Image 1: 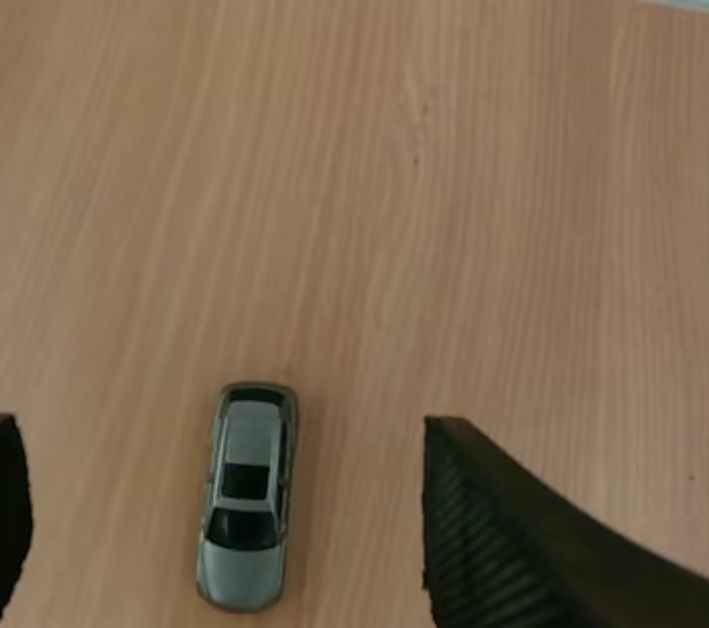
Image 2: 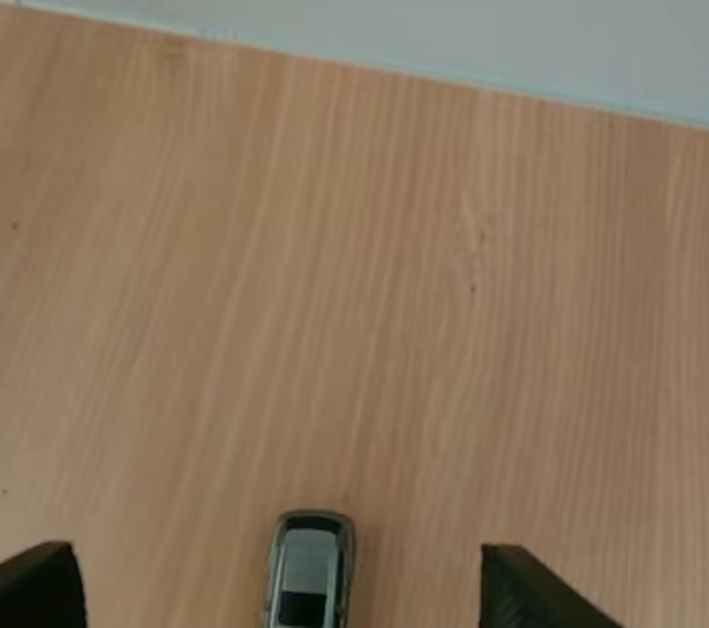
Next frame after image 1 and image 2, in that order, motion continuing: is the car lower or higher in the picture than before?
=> Lower.
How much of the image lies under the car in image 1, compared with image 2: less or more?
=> More.
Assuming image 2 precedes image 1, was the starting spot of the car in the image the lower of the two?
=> Yes.
